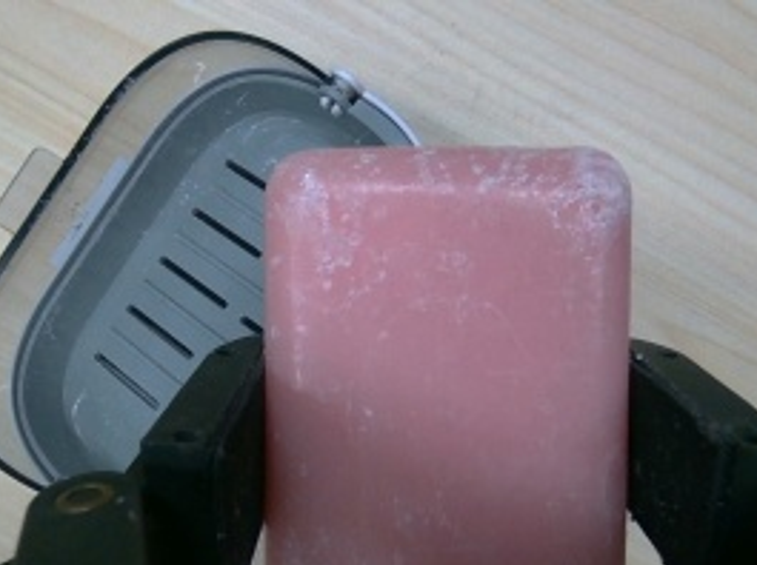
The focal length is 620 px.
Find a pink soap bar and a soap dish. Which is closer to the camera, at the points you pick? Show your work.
Pink soap bar: pixel (449, 249), depth ≈ 8.1 cm
Soap dish: pixel (121, 292), depth ≈ 17.5 cm
Comparison: 8.1 < 17.5
Closer: pink soap bar
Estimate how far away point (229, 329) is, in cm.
16.6
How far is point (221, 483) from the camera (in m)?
0.070
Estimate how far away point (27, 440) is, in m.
0.161
